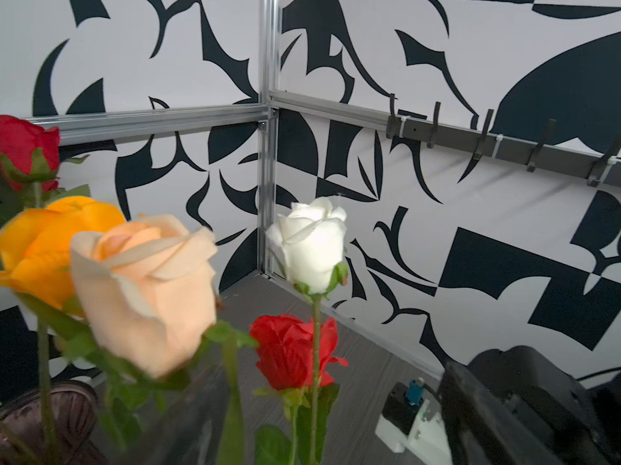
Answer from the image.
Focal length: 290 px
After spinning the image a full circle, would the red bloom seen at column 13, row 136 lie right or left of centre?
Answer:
left
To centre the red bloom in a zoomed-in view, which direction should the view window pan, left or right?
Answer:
left
